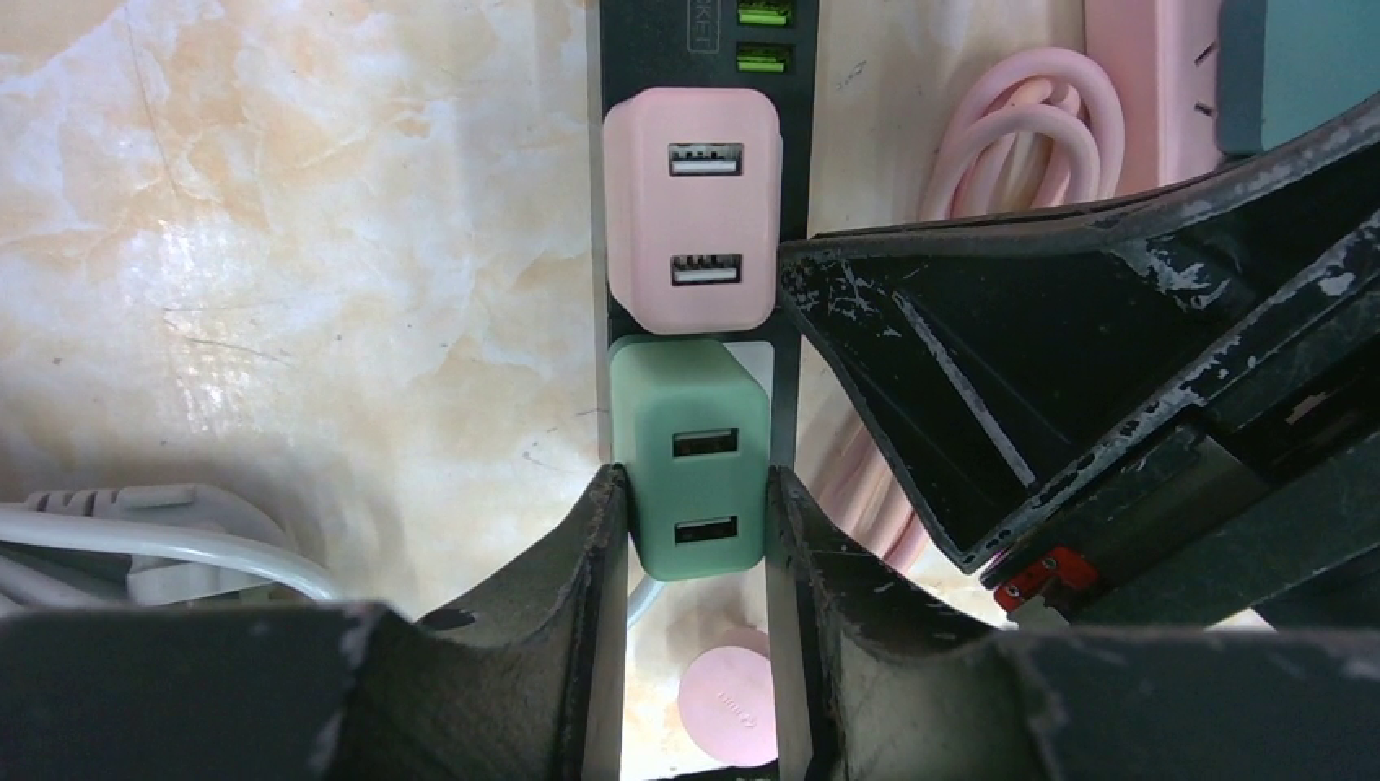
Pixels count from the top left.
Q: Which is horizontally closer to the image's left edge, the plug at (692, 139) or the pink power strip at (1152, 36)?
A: the plug
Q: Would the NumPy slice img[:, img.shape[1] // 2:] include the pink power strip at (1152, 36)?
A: yes
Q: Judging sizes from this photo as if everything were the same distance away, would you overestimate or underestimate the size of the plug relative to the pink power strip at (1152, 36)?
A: overestimate
